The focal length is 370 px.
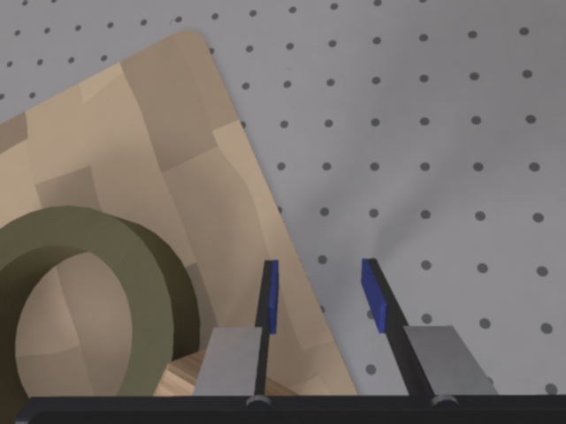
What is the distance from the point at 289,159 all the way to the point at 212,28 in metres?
0.09

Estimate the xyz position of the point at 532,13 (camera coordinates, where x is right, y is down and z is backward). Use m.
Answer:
(0.110, -0.087, -0.161)

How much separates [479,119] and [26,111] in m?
0.23

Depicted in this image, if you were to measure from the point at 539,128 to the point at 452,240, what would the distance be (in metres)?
0.06

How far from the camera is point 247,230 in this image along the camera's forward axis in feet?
0.53

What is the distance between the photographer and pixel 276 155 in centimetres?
16.9

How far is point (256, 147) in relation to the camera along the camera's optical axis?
172 mm

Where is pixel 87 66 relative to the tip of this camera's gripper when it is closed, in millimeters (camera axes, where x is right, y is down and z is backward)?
(-122, -103, -59)

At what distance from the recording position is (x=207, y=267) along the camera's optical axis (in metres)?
0.16

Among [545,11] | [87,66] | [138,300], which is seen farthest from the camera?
[87,66]

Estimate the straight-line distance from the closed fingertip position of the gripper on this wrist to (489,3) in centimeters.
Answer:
14.4

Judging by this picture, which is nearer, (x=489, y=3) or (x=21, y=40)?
(x=489, y=3)

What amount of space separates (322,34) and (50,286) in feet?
0.59

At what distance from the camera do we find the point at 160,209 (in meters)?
0.17

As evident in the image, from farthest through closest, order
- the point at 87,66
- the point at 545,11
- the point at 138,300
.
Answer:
the point at 87,66 > the point at 545,11 > the point at 138,300

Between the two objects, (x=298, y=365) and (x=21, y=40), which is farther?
(x=21, y=40)

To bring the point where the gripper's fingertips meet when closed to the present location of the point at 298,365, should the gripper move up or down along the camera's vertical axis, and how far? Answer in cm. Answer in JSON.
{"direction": "down", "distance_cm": 3.8}

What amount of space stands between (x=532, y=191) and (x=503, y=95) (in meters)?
0.04

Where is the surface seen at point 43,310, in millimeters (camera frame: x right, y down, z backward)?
(-113, 47, -173)

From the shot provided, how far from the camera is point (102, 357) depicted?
16.3 centimetres

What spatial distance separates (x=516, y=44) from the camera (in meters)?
0.16

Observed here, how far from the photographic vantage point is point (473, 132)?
0.15 meters

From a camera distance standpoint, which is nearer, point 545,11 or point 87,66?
point 545,11

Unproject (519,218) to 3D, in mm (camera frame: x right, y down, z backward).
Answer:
(93, 3, -144)

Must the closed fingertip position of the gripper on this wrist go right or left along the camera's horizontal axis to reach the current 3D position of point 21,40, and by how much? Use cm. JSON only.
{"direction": "left", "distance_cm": 16.9}

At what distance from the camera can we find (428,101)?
161 millimetres
